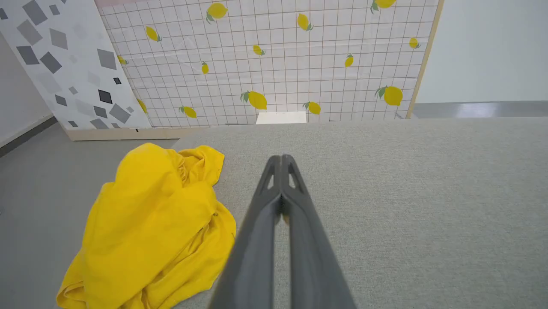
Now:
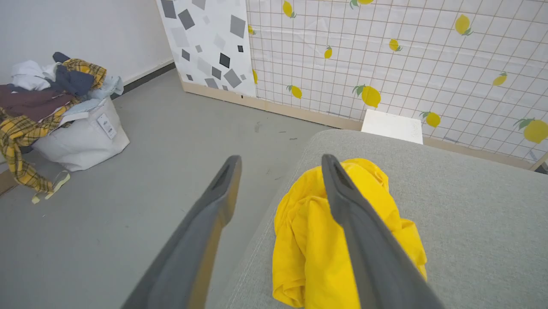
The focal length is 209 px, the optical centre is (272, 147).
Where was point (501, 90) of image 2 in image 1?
[353, 69]
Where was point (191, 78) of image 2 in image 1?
[74, 124]
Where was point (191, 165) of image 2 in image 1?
[79, 217]
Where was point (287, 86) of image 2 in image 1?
[179, 108]
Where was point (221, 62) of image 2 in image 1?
[101, 99]
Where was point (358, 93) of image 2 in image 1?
[246, 100]
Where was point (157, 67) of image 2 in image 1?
[37, 122]
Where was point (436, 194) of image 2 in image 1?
[269, 157]
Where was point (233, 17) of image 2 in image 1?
[99, 51]
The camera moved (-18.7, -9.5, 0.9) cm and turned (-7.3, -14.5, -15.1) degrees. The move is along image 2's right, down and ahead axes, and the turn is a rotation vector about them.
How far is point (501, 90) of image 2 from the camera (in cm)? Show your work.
Same point in image 1: (353, 69)
Lens distortion: too large to triangulate
Depth: about 68.0 cm
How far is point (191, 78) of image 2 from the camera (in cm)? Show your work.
Same point in image 1: (74, 124)
Lens distortion: too large to triangulate
Depth: about 129.8 cm
